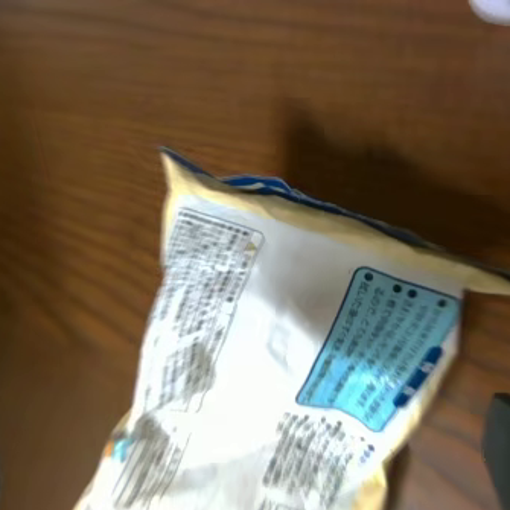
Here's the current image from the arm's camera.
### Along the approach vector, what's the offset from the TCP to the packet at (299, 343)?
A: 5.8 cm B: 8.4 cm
A: 5.8 cm

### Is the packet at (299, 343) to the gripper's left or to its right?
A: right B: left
A: right

